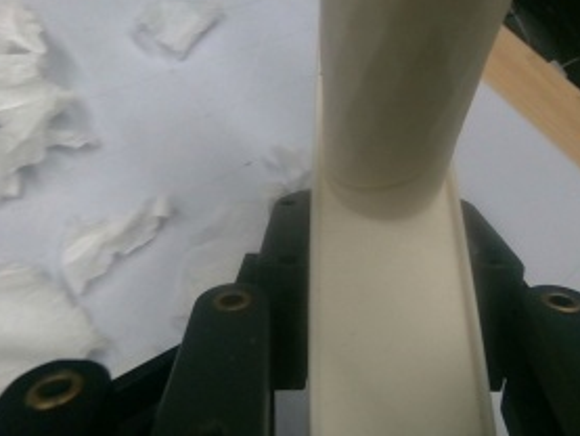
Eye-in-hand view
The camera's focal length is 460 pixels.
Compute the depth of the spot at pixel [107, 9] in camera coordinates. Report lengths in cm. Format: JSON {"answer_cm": 22.5}
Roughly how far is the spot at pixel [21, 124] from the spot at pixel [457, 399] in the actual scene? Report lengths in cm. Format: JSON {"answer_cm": 17.4}
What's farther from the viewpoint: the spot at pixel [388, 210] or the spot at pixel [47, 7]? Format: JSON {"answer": "spot at pixel [47, 7]"}
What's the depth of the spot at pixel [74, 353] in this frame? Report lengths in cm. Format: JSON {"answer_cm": 14.2}
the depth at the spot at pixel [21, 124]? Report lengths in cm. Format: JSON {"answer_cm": 17.4}
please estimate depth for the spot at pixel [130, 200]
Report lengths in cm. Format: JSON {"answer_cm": 17.3}
